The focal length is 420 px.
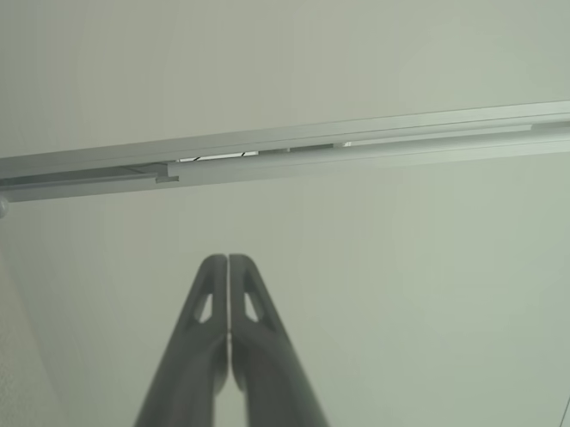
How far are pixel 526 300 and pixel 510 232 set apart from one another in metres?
0.152

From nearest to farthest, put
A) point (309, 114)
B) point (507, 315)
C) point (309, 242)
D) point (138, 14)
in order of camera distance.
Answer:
1. point (138, 14)
2. point (309, 114)
3. point (309, 242)
4. point (507, 315)

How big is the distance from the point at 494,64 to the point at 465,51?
0.162 ft

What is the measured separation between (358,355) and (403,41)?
52.7 centimetres

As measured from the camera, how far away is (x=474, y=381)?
2.785 feet

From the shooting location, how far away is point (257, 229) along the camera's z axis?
0.662m

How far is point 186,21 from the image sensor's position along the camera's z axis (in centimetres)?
52.8

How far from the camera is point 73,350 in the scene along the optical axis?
2.240 ft

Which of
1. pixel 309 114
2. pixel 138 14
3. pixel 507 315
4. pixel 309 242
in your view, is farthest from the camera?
pixel 507 315

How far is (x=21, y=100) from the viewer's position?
523mm

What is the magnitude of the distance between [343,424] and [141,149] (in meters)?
0.660

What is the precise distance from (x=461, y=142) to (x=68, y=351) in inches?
28.52

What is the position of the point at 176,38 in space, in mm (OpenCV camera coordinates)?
(-138, -224, 534)

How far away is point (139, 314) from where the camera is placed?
68.0cm

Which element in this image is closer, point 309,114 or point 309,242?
point 309,114

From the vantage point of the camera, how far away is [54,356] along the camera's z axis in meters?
0.682

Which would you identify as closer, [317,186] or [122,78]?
[122,78]

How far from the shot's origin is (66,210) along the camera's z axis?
597mm

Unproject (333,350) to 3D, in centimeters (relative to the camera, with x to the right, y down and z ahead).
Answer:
(8.7, 25.1, 76.9)

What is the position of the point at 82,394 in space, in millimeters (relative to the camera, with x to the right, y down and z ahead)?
(-373, 337, 721)

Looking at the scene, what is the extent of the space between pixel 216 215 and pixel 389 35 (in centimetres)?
34.4

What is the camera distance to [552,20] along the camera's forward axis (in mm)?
612

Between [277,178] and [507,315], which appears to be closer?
[277,178]
